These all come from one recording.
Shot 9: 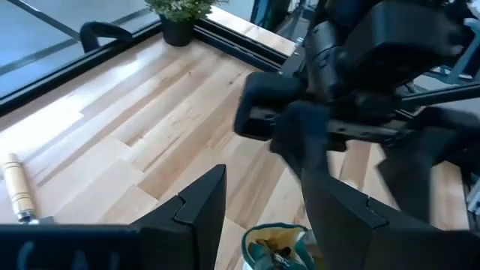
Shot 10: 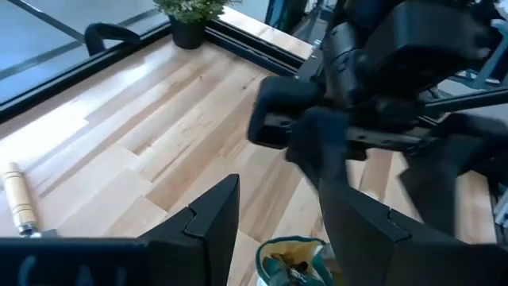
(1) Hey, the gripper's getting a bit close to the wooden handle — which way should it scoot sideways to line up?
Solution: Left.
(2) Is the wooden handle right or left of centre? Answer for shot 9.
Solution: Left.
